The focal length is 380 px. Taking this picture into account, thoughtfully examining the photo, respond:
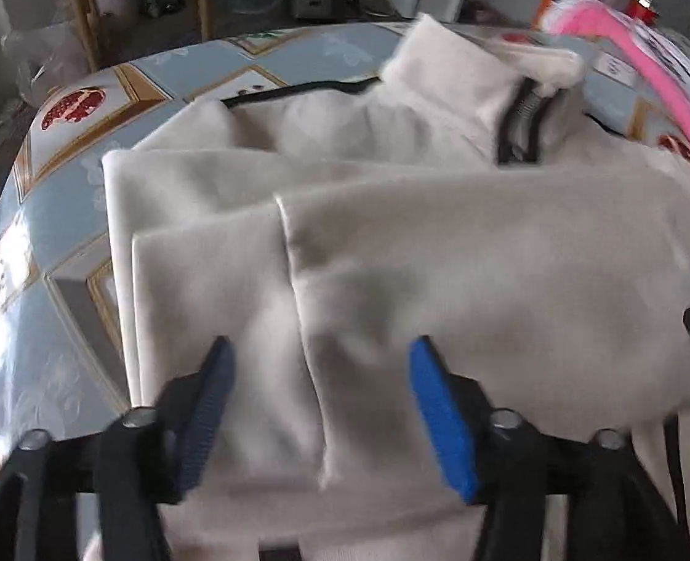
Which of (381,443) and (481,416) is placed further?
(381,443)

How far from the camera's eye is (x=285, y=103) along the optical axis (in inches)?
8.94

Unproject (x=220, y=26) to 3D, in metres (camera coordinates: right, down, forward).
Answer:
(-0.440, -0.917, 1.087)

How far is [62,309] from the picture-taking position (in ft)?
0.48

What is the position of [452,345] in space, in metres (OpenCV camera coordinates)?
(0.045, 0.027, 0.151)

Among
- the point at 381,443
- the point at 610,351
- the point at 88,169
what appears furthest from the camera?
the point at 88,169

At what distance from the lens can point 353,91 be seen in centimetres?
24.2

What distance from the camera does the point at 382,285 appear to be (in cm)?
15.9

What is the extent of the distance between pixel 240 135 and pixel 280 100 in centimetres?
5.0

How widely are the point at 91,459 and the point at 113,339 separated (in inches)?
3.88

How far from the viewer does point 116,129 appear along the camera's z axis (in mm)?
207

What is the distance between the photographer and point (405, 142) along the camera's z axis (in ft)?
0.75

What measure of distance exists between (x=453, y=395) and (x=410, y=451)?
0.06 m

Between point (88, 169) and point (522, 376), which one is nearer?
point (522, 376)

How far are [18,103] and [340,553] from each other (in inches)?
57.99

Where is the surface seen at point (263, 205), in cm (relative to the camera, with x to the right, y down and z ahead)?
(-3.8, -3.6, 17.4)

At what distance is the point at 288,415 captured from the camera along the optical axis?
131 millimetres

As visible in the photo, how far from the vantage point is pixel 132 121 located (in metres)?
0.21

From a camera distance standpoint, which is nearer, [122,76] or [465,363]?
[465,363]

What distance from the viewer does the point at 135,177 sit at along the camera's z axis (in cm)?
17.5

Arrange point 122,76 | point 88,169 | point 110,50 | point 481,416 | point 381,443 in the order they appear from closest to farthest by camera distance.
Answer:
point 481,416 → point 381,443 → point 88,169 → point 122,76 → point 110,50

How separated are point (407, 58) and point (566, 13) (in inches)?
19.22
